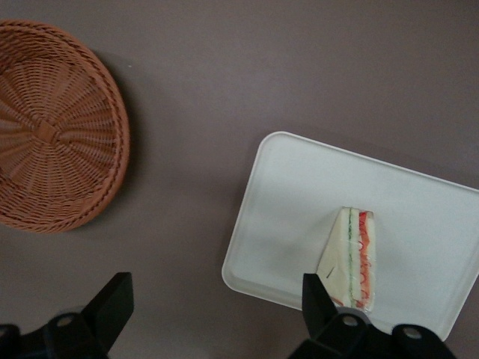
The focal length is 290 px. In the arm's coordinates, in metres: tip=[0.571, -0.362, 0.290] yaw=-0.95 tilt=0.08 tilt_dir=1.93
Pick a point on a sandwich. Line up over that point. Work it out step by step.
Sandwich: at (352, 258)
Spot straight below the gripper: (247, 189)
Error right in the picture ≈ 0.147 m
Error up in the picture ≈ -0.087 m
Picture right, in the arm's axes = (cos(yaw), sin(yaw)) = (cos(-0.95), sin(-0.95)) = (0.582, -0.813)
Picture up, in the arm's axes = (-sin(yaw), cos(yaw)) = (0.813, 0.582)
Move = error right × picture right + error up × picture up = 0.147 × (0.582, -0.813) + (-0.087) × (0.813, 0.582) = (0.015, -0.170) m
Target = tip + move = (0.571, -0.362) + (0.015, -0.170) = (0.586, -0.532) m
Distance to move = √(0.015² + (-0.170)²) = 0.171 m
Lined up before moving (within 0.02 m)? 0.171 ≥ 0.02, so no
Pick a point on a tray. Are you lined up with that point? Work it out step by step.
Tray: at (300, 194)
Spot straight below the gripper: (247, 189)
Error right in the picture ≈ 0.082 m
Error up in the picture ≈ -0.007 m
Picture right, in the arm's axes = (cos(yaw), sin(yaw)) = (cos(-0.95), sin(-0.95)) = (0.582, -0.813)
Picture up, in the arm's axes = (-sin(yaw), cos(yaw)) = (0.813, 0.582)
Move = error right × picture right + error up × picture up = 0.082 × (0.582, -0.813) + (-0.007) × (0.813, 0.582) = (0.042, -0.071) m
Target = tip + move = (0.571, -0.362) + (0.042, -0.071) = (0.613, -0.433) m
Distance to move = √(0.042² + (-0.071)²) = 0.082 m
Lined up (within 0.02 m)? 0.082 ≥ 0.02, so no
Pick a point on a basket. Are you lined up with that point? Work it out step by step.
Basket: at (52, 128)
Spot straight below the gripper: (247, 189)
Error right in the picture ≈ -0.296 m
Error up in the picture ≈ 0.099 m
Picture right, in the arm's axes = (cos(yaw), sin(yaw)) = (cos(-0.95), sin(-0.95)) = (0.582, -0.813)
Picture up, in the arm's axes = (-sin(yaw), cos(yaw)) = (0.813, 0.582)
Move = error right × picture right + error up × picture up = -0.296 × (0.582, -0.813) + 0.099 × (0.813, 0.582) = (-0.092, 0.298) m
Target = tip + move = (0.571, -0.362) + (-0.092, 0.298) = (0.479, -0.064) m
Distance to move = √((-0.092)² + 0.298²) = 0.312 m
Lined up (within 0.02 m)? 0.312 ≥ 0.02, so no
